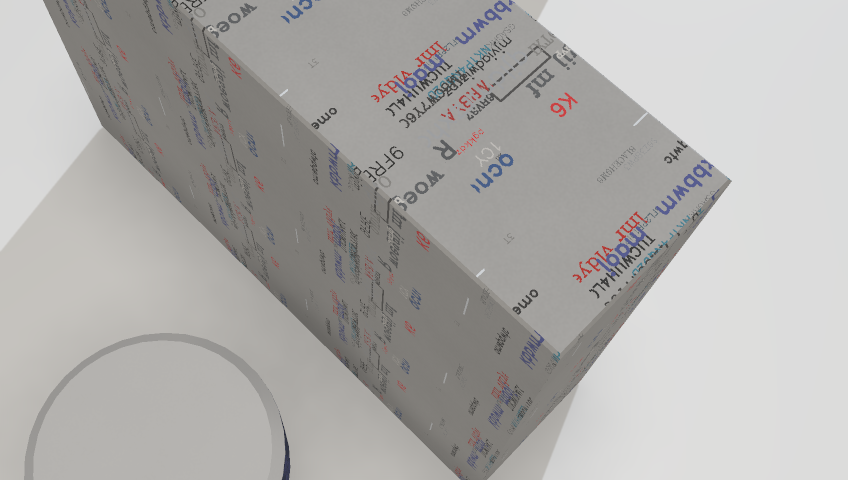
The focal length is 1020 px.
> The spot at (724, 113) — depth (inches)? Just the number.
17.2
> closest to cam between the spot at (143, 166) and the spot at (615, 152)?
spot at (615, 152)
> Could you check which is nearer to the camera, the spot at (91, 409) or the spot at (211, 234)?
spot at (91, 409)
> Work out how far the spot at (248, 417) is from the camera's viewpoint. Answer in inches. Just the number.
13.4
